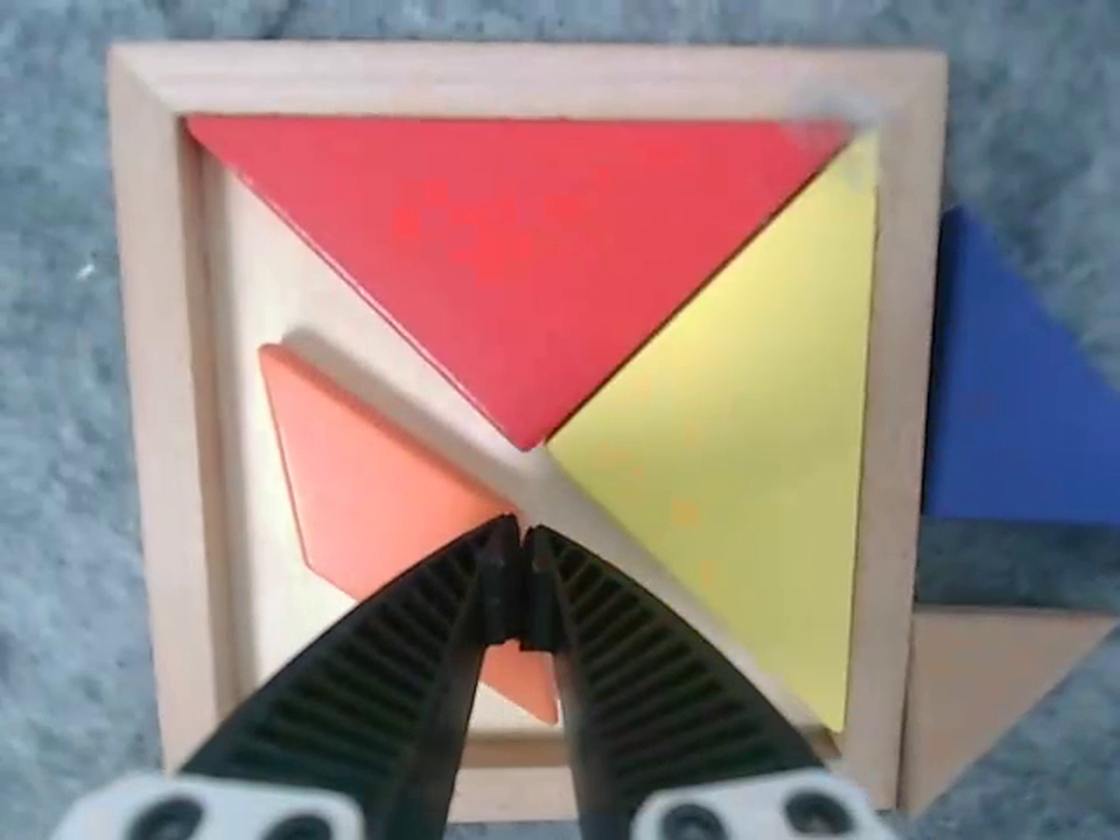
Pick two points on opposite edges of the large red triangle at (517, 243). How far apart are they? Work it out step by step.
Physical size ≈ 4.8 cm
Edges: (516, 443), (518, 121)
Apparent size = √((518 − 516)² + (443 − 121)²) = 322 px
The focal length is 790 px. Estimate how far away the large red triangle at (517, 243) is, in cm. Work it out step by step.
Depth = focal length × physical size / apparent size = 790 × 4.8 / 322 = 11.8 cm
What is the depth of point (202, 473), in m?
0.123
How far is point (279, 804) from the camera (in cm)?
7.0
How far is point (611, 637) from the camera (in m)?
0.101
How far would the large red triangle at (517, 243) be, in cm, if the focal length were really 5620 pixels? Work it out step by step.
Depth = focal length × physical size / apparent size = 5620 × 4.8 / 322 = 83.8 cm
